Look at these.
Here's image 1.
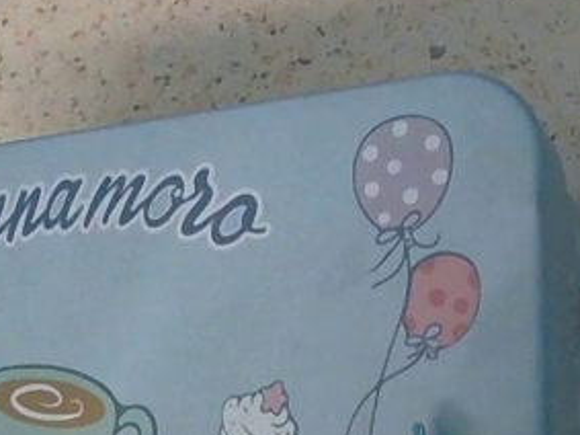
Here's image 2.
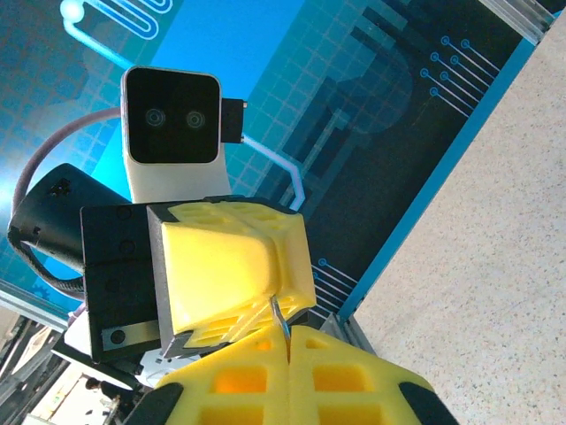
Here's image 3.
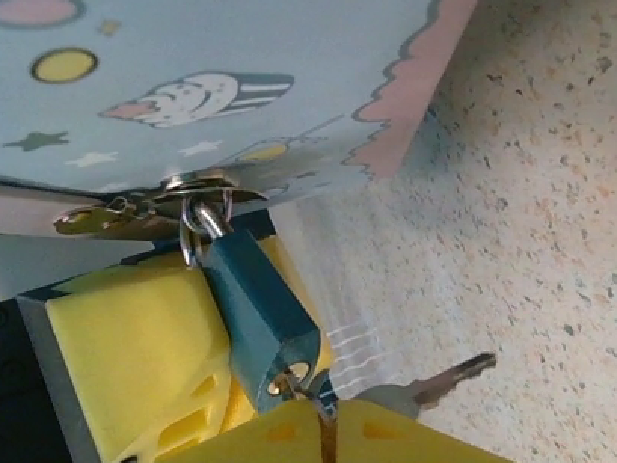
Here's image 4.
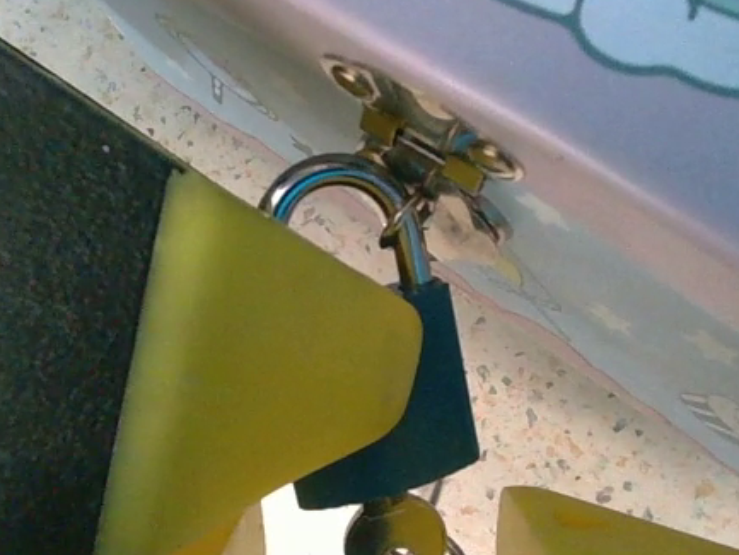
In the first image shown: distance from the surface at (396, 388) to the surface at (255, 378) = 1 in
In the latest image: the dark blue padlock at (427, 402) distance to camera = 3 in
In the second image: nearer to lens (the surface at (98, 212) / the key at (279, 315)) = the key at (279, 315)
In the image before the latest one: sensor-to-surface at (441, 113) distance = 7 in
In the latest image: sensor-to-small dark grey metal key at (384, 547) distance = 4 in
